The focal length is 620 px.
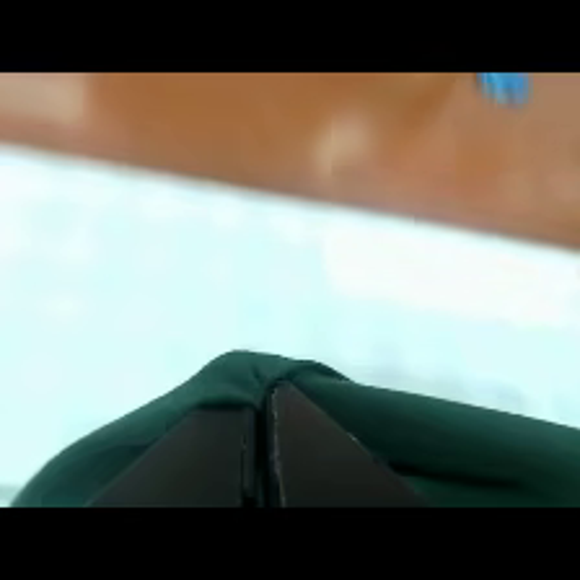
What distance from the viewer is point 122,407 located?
1.871 feet

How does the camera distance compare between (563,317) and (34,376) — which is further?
(563,317)

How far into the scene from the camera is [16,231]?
2.060 ft

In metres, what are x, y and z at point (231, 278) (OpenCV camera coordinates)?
(-0.042, -0.024, 0.674)

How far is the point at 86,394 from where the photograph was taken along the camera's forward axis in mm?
566

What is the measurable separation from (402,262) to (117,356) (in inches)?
14.08

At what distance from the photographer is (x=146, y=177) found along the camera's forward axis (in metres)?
0.709

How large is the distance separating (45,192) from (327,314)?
330 mm

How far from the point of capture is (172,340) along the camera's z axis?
61.8 centimetres

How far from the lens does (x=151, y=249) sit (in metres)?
0.663

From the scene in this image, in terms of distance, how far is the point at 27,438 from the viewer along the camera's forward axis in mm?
532

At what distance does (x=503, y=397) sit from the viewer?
69.6cm

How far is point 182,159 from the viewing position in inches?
28.80

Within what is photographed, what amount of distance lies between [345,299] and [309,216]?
116 millimetres

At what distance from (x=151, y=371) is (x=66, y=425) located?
92 millimetres

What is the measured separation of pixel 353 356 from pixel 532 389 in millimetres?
219

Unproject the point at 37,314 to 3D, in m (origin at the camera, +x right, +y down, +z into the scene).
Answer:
(-0.221, 0.014, 0.591)

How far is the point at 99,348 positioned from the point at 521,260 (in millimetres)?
546

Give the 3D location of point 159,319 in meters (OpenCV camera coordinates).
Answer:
(-0.112, 0.020, 0.626)
